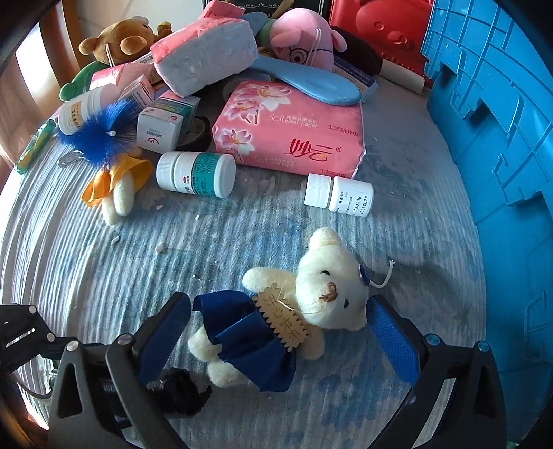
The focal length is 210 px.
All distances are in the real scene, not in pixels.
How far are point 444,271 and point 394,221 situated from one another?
0.231ft

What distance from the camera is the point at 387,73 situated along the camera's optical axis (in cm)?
30.0

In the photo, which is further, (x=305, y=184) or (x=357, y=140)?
(x=305, y=184)

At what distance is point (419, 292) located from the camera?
0.463 feet

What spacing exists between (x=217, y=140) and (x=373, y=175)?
0.146 meters

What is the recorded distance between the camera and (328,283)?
95 mm

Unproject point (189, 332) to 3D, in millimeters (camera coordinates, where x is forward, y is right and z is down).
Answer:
(125, -58, 66)

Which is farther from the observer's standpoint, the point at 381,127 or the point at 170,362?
the point at 381,127

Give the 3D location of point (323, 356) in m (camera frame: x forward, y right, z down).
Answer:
(0.122, 0.031, 0.081)

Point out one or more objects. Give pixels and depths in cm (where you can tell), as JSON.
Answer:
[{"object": "black roll", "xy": [176, 391]}, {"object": "blue crate", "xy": [501, 139]}, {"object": "small white box", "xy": [158, 129], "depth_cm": 13.5}, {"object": "blue feather brush", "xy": [100, 135]}, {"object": "blue dress", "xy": [244, 337], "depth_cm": 9.5}]

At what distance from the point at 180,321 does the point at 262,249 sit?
77mm

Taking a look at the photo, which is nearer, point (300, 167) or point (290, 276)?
point (290, 276)

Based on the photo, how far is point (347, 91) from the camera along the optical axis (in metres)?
0.149

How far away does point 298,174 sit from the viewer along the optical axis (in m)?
0.174

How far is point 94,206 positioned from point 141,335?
179mm

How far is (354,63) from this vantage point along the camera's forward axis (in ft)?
0.798

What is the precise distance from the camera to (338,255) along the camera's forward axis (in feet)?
0.376

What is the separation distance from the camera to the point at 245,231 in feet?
0.515
